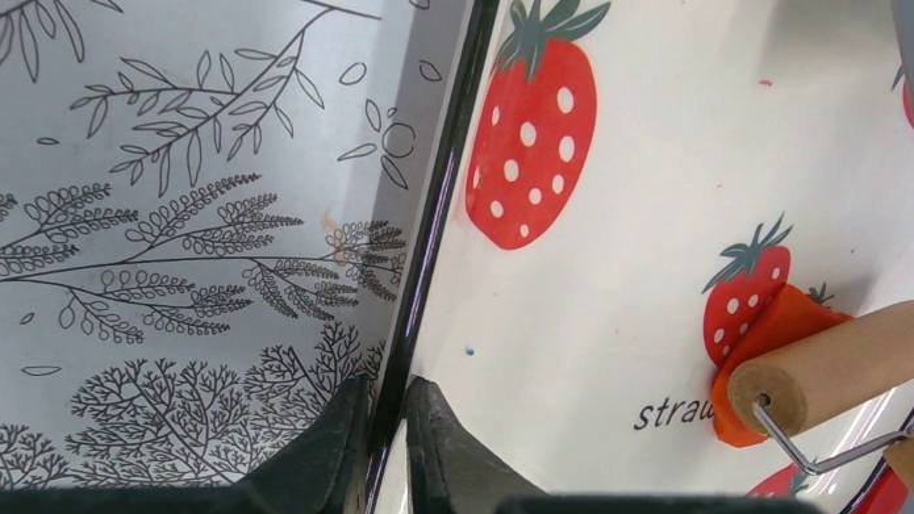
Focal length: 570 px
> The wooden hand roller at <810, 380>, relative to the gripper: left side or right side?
The wooden hand roller at <810, 380>? right.
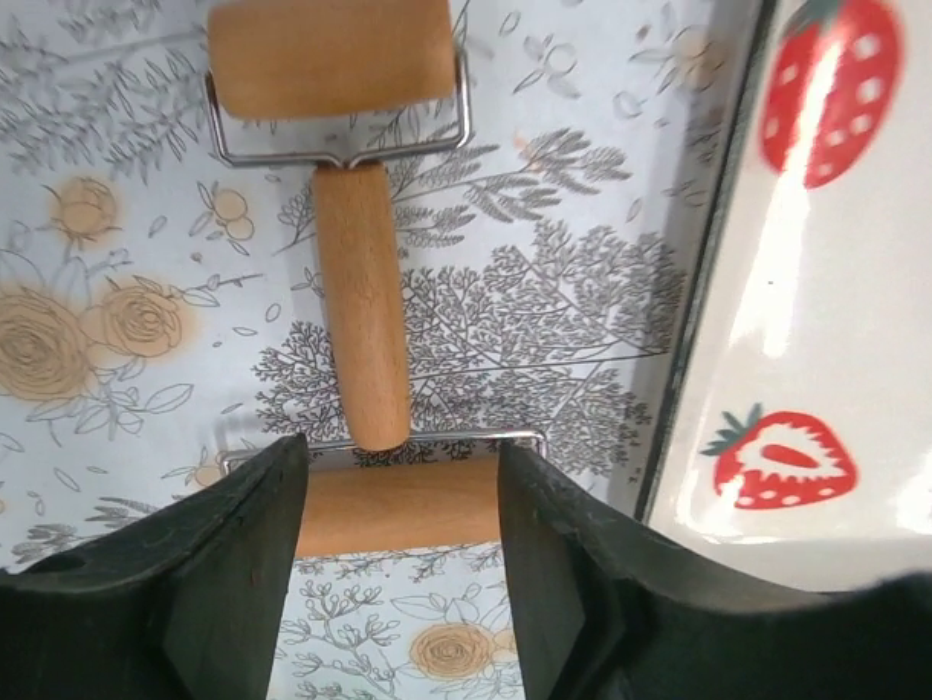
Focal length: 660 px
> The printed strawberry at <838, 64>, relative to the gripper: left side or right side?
The printed strawberry at <838, 64>? right.
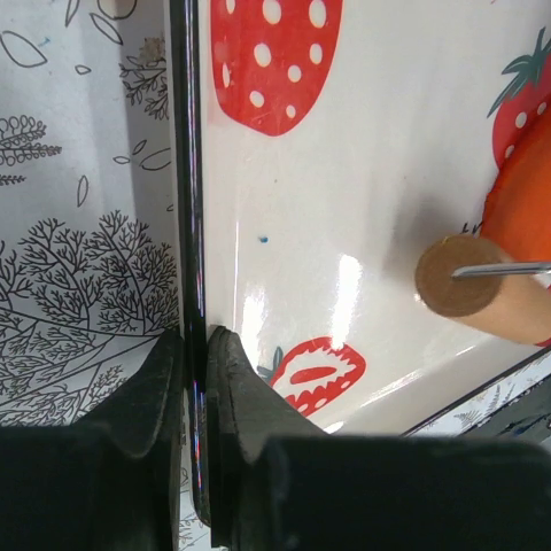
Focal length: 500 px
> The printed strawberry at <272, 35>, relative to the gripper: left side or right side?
The printed strawberry at <272, 35>? right.
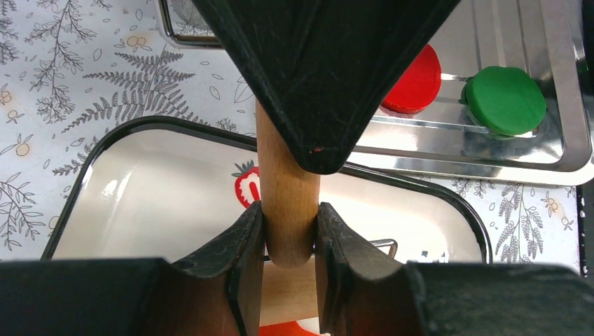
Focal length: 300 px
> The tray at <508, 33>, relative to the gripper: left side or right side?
The tray at <508, 33>? right.
